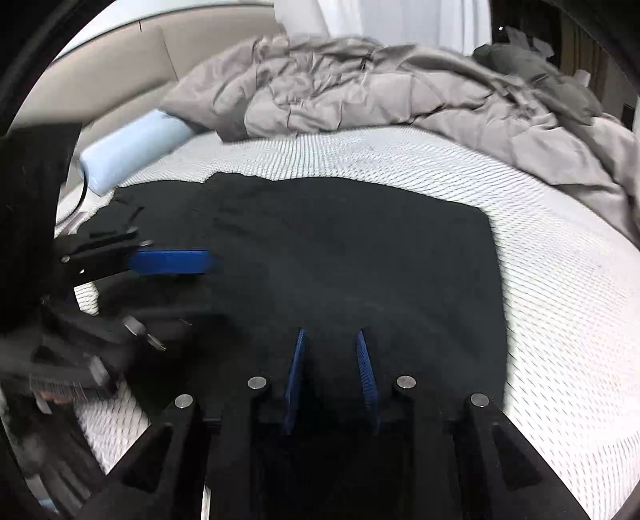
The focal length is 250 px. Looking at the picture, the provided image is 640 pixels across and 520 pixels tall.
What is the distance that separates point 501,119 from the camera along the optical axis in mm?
328

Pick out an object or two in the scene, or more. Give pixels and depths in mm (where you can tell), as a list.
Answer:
- light blue pillow (128,148)
- beige headboard (120,68)
- crumpled grey duvet (380,92): 417 mm

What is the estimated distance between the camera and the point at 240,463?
0.145ft

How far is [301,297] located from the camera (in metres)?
0.165

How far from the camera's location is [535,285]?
16.8cm

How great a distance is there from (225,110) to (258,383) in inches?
26.88

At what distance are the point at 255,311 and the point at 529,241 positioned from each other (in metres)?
0.284

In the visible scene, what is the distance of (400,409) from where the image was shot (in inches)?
2.73

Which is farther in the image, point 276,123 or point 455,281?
point 276,123

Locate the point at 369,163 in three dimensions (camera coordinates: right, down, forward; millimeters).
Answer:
(59, -167, 339)

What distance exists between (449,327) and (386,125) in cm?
47.4

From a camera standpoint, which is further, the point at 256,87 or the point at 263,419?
the point at 256,87

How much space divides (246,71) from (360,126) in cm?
42.4

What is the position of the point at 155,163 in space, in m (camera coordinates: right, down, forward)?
(-0.499, -0.310, 0.503)

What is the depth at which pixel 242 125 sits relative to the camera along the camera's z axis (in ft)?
1.468

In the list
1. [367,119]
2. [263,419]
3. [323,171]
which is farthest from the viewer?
[367,119]

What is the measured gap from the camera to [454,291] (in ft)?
0.502

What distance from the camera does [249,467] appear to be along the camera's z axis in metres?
0.043
